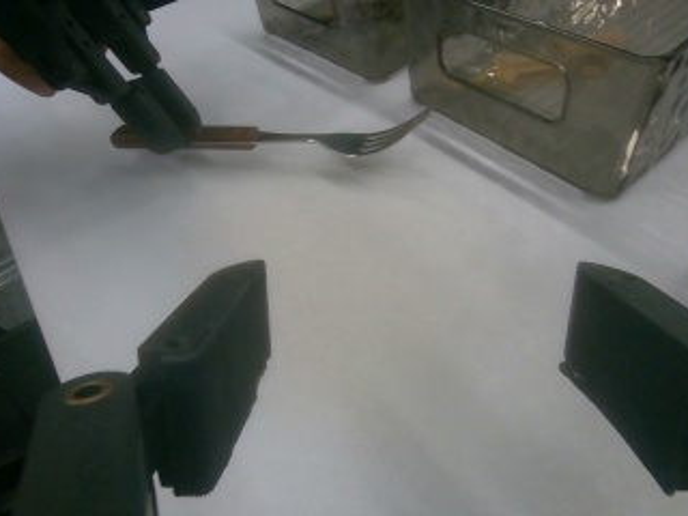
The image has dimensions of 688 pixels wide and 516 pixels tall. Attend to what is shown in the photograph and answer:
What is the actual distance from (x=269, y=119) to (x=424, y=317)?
7.53 inches

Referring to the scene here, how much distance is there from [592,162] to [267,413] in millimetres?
187

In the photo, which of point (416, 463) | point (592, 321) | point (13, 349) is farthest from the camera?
point (13, 349)

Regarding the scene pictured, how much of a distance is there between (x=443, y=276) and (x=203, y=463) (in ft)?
0.53

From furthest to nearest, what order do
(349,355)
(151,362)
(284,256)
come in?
(284,256), (349,355), (151,362)

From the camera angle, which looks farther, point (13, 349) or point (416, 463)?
point (13, 349)

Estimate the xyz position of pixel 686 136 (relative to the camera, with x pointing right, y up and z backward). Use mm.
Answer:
(187, 67, -242)

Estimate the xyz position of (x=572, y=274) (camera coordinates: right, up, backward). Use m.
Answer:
(0.104, -0.007, -0.204)

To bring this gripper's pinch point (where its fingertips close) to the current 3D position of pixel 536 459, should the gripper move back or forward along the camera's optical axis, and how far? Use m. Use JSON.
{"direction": "forward", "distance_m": 0.048}

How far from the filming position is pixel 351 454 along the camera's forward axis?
0.567 feet

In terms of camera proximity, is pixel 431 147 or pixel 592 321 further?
pixel 431 147

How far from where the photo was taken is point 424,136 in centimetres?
28.5

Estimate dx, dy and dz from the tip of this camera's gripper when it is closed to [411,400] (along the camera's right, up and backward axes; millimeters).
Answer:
(10, -49, -70)

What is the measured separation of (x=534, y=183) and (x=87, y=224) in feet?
0.84

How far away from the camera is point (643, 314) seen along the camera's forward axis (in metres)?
0.07

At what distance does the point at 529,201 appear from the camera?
0.776 ft

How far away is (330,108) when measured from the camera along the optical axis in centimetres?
32.0

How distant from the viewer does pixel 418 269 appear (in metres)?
0.22

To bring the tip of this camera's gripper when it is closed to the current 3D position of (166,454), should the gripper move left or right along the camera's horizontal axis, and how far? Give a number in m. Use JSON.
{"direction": "left", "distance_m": 0.042}

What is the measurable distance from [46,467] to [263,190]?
0.23 metres

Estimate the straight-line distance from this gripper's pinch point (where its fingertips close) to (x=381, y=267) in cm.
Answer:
11.5

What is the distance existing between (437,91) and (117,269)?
20.9 cm

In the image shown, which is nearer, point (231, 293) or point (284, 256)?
point (231, 293)

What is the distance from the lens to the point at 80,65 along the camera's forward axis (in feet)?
0.78

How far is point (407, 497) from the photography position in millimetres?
160

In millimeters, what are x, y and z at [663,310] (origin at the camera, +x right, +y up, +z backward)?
(53, -9, -74)

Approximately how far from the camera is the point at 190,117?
290 mm
